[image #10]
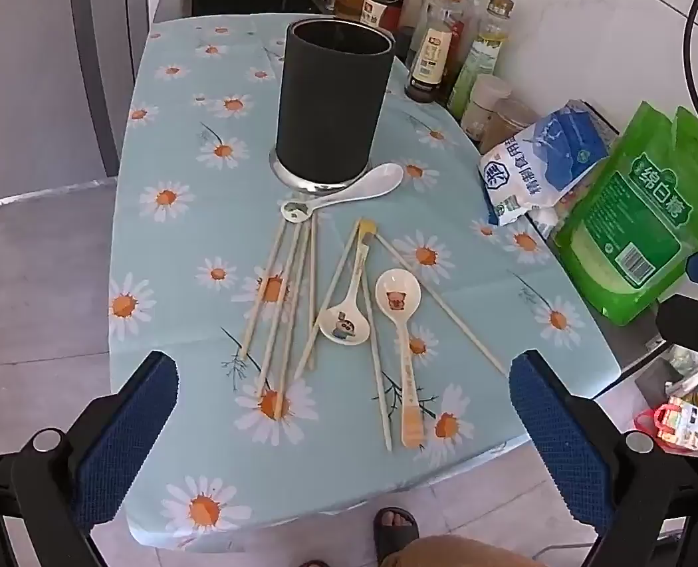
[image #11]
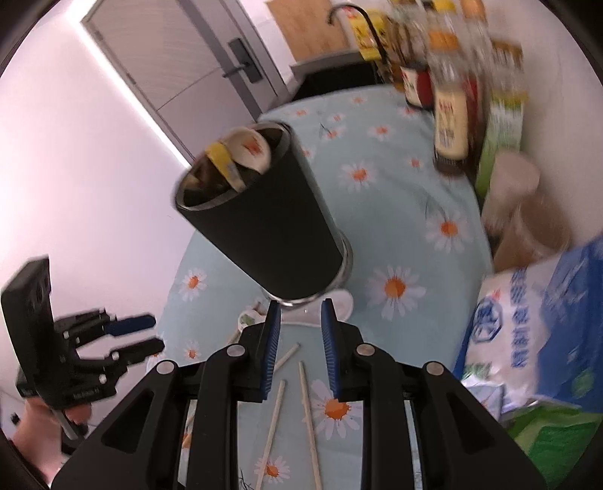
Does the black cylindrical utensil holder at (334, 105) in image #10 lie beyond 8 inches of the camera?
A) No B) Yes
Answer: B
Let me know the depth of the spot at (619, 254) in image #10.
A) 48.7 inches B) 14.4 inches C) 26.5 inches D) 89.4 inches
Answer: B
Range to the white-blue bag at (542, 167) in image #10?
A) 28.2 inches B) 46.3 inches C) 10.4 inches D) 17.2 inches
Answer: D
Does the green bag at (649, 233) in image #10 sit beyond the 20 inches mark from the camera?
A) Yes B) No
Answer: B
